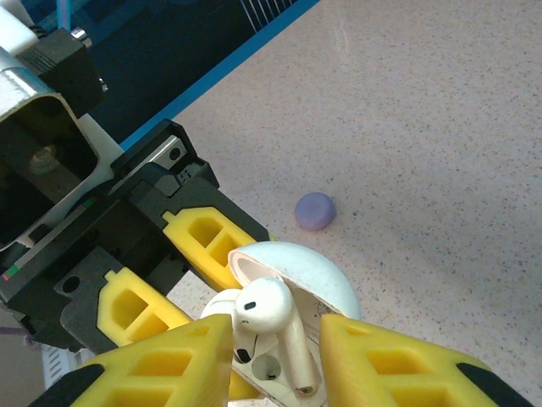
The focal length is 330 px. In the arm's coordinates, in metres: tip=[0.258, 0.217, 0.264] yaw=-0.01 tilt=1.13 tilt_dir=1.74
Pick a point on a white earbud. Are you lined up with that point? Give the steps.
White earbud: at (266, 309)
Spot straight below the gripper: (277, 330)
Offset right in the image ≈ 0.000 m
Offset up in the image ≈ 0.004 m
Image right, in the arm's axes = (cos(yaw), sin(yaw)) = (cos(-0.01), sin(-0.01)) = (1.000, -0.010)
Image up, in the arm's axes = (-sin(yaw), cos(yaw)) = (0.010, 1.000)
Move = offset right * image right + offset up * image up = 0.000 * (1.000, -0.010) + 0.004 * (0.010, 1.000) = (0.000, 0.004) m
Target = tip + move = (0.258, 0.217) + (0.000, 0.004) = (0.258, 0.221) m
Length of the move = sqrt(0.000^2 + 0.004^2) = 0.004 m
Lined up (within 0.02 m)? 0.004 < 0.02, so yes
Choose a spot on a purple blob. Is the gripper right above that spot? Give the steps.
Purple blob: at (315, 208)
Spot straight below the gripper: (277, 330)
Offset right in the image ≈ -0.035 m, after correcting for the viewing angle (in raw pixels, the point is right of the landing spot)
Offset up in the image ≈ 0.212 m
Image right, in the arm's axes = (cos(yaw), sin(yaw)) = (cos(-0.01), sin(-0.01)) = (1.000, -0.010)
Image up, in the arm's axes = (-sin(yaw), cos(yaw)) = (0.010, 1.000)
Move = offset right * image right + offset up * image up = -0.035 * (1.000, -0.010) + 0.212 * (0.010, 1.000) = (-0.033, 0.212) m
Target = tip + move = (0.258, 0.217) + (-0.033, 0.212) = (0.225, 0.429) m
Length of the move = sqrt((-0.033)^2 + 0.212^2) = 0.215 m
Lined up (within 0.02 m)? 0.215 >= 0.02, so no
